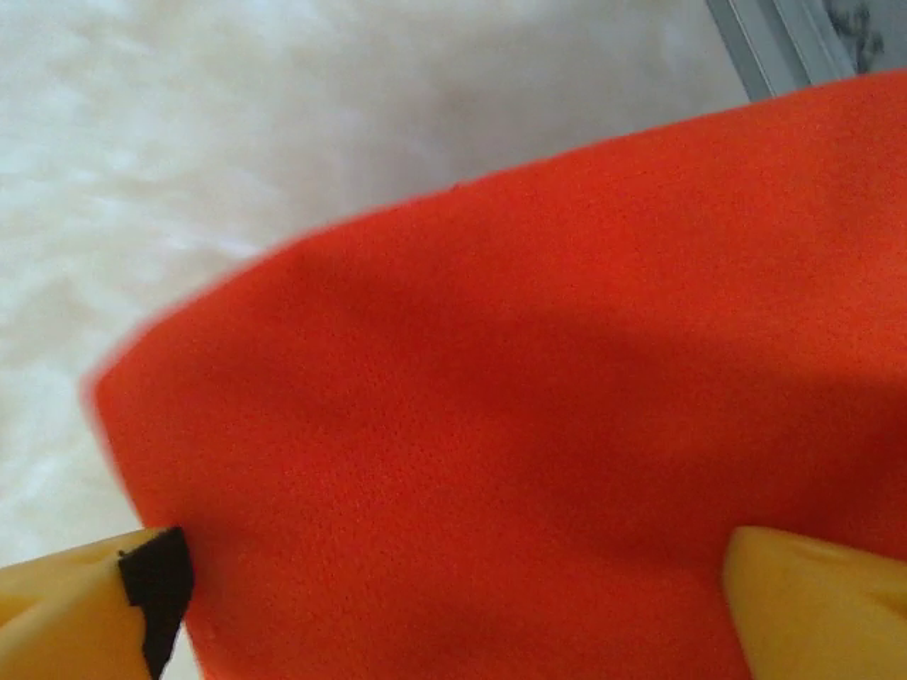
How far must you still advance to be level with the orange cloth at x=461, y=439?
About 0.9 in.
